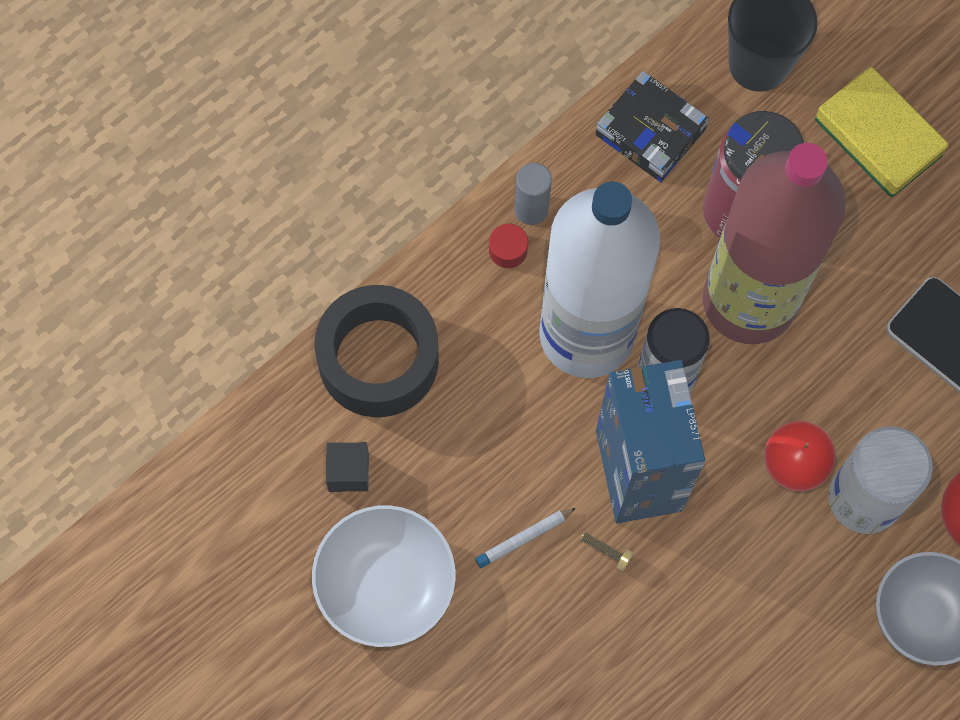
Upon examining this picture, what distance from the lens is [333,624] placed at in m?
1.635

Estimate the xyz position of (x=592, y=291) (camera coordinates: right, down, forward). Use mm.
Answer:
(90, -55, 1523)

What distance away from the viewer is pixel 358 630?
164.6 centimetres

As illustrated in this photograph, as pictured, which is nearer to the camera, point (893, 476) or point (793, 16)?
point (893, 476)

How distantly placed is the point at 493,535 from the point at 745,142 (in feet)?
1.340

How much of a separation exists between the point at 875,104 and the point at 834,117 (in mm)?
42

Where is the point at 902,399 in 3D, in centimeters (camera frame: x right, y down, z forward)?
(38.4, 3.6, 173.2)

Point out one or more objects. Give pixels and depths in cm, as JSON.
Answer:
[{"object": "cylinder", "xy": [532, 193], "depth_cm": 171.3}, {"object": "box", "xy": [649, 441], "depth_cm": 153.7}]

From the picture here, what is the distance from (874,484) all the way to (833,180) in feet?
0.846

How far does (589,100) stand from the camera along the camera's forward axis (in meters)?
1.822

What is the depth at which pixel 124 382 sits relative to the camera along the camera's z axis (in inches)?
99.19

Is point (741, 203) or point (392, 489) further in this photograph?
point (392, 489)

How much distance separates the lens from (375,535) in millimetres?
1680

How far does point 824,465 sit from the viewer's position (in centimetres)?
166.0

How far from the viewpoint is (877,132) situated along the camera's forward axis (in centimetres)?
178.6

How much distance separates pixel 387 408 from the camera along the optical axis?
5.574ft

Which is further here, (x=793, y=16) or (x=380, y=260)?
(x=380, y=260)

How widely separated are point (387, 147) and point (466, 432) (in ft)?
3.230
